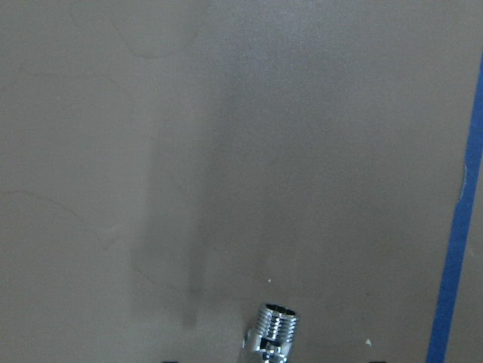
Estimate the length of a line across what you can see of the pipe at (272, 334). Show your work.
Real size ≈ 2.2 cm
Opposite edges: (250, 328), (293, 340)
Size in pixels = sqrt((293 - 250)^2 + (340 - 328)^2) = 45 px
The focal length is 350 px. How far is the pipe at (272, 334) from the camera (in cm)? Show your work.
Distance from the camera = focal length * real size / size in pixels = 350 * 2.2 / 45 = 17.1 cm
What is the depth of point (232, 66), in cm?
20.6
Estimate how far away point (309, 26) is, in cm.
20.7
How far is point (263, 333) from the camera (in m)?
0.17
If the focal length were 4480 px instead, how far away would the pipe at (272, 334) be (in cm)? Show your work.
Distance from the camera = focal length * real size / size in pixels = 4480 * 2.2 / 45 = 219.0 cm
